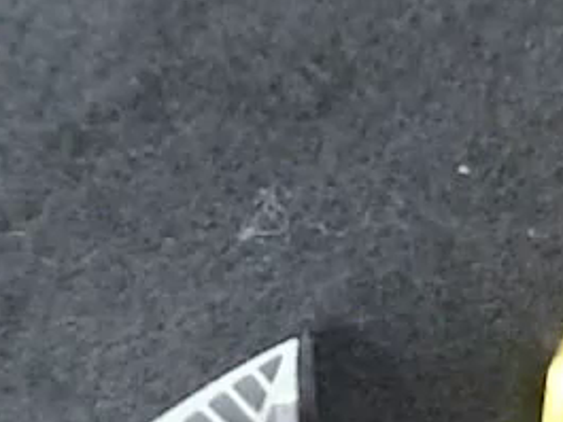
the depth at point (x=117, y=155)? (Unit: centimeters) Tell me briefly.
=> Measured from the camera, point (x=117, y=155) is 15.5 cm away.
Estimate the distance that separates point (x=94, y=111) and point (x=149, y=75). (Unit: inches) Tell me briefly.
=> Point (x=94, y=111) and point (x=149, y=75) are 0.4 in apart.
